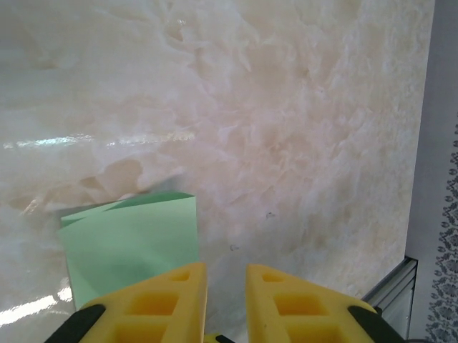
The distance from the camera to the mint-green paper at (122, 243) is 0.194 meters.
I need to move sideways to line up with the mint-green paper at (122, 243), and the move is 0.072 meters left.
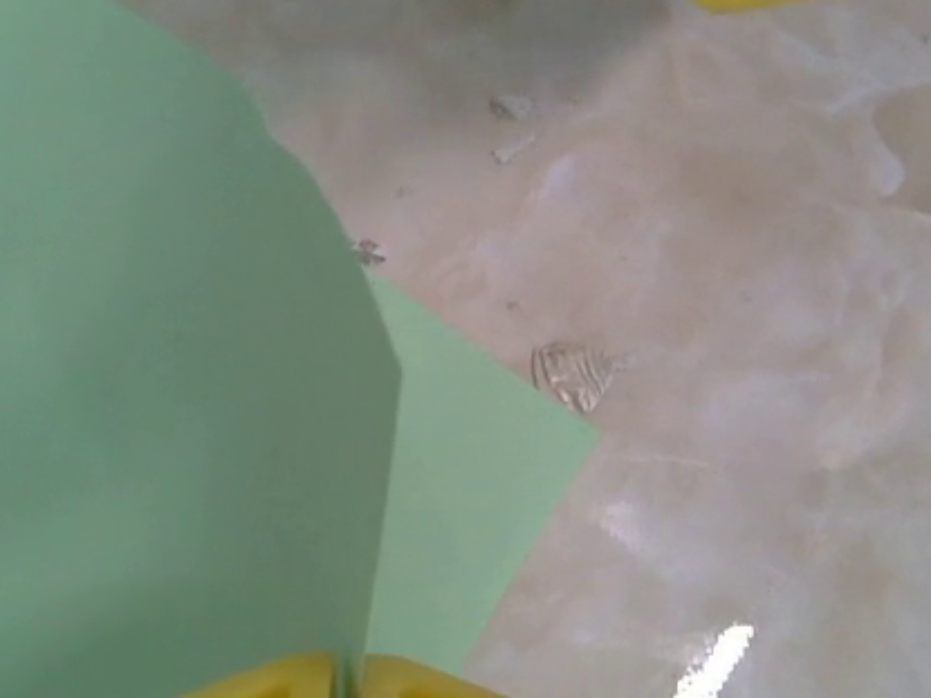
The distance from the camera to the paper at (19, 375) is 0.135 meters.
I need to move sideways to line up with the paper at (19, 375), and the move is 0.050 meters left.
